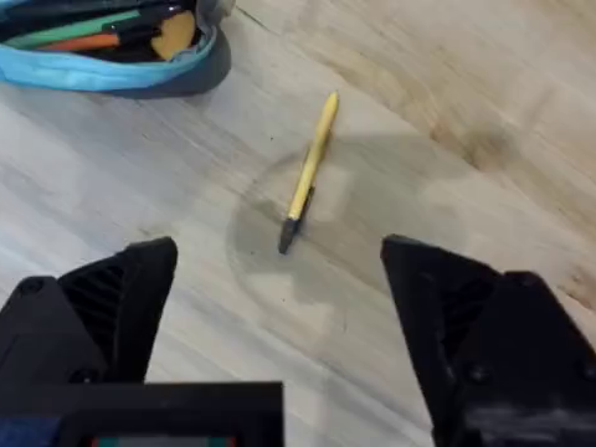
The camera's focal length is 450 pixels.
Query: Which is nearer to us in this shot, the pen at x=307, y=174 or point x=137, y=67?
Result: Point x=137, y=67
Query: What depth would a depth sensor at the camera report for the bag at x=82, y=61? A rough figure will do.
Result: About 0.31 m
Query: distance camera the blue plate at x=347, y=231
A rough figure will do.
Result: Not in frame
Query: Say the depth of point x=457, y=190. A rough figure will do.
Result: About 0.40 m
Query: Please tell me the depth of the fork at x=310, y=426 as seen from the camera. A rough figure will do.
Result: Fork not visible
